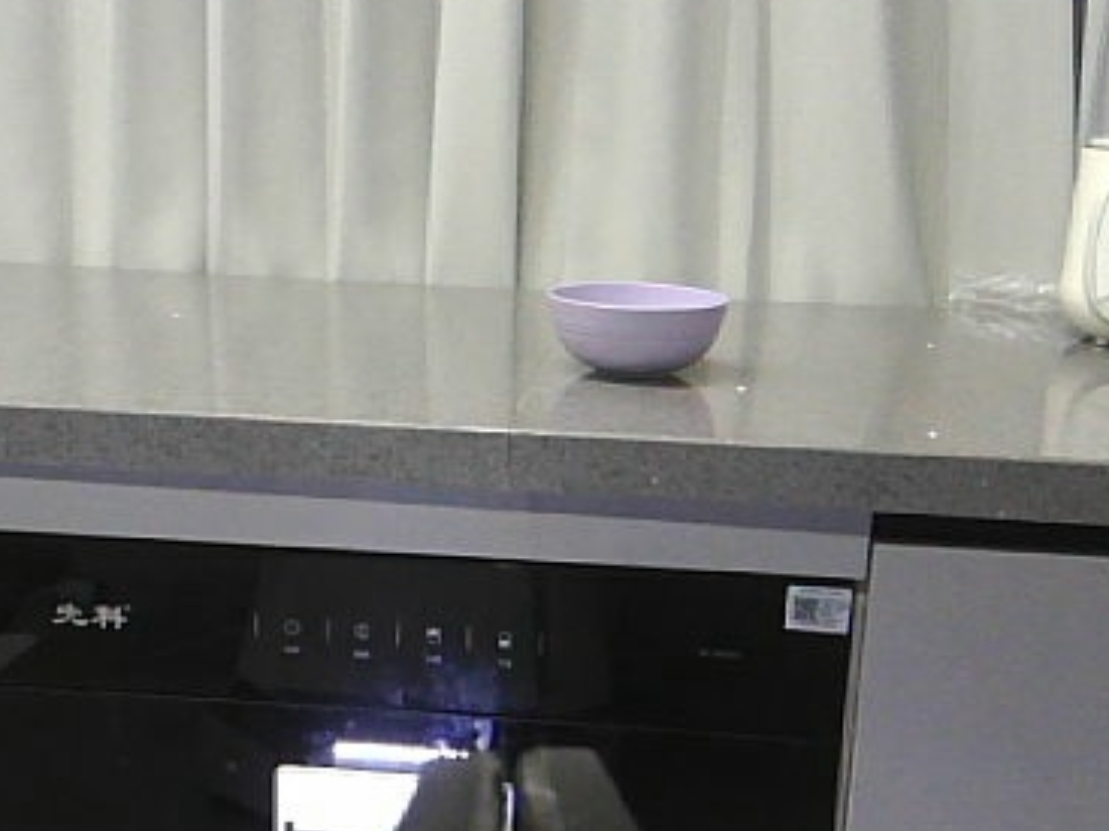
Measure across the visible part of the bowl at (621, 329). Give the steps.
Physical size ≈ 11.3 cm
Endpoints: (557, 329), (717, 329)
Size in the image = 717 - 557 = 160 px
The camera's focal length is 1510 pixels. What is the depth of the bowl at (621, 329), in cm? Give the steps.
Distance = focal length · physical size / size in the image = 1510 · 11.3 / 160 = 106.6 cm
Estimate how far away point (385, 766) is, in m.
1.01
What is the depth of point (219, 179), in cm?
154.1
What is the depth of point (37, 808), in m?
1.05
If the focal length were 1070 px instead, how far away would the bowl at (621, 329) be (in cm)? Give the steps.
Distance = focal length · physical size / size in the image = 1070 · 11.3 / 160 = 75.6 cm
